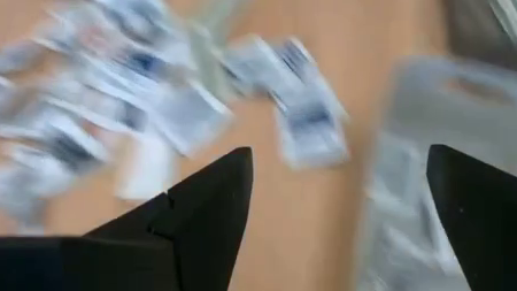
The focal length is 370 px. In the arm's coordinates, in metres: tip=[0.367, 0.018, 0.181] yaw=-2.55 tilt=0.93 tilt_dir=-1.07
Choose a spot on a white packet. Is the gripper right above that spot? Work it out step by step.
White packet: at (192, 116)
Going straight down, the gripper lands at: (289, 258)
Error right in the picture ~ -0.082 m
Error up in the picture ~ 0.103 m
Picture right, in the arm's axes = (cos(yaw), sin(yaw)) = (cos(-2.55), sin(-2.55)) = (-0.830, -0.558)
Picture up, in the arm's axes = (-sin(yaw), cos(yaw)) = (0.558, -0.830)
Move = error right * picture right + error up * picture up = -0.082 * (-0.830, -0.558) + 0.103 * (0.558, -0.830) = (0.126, -0.040) m
Goal = tip + move = (0.367, 0.018) + (0.126, -0.040) = (0.493, -0.022) m
Length of the move = sqrt(0.126**2 + (-0.040)**2) = 0.132 m
Lined up (within 0.02 m)? 0.132 >= 0.02, so no
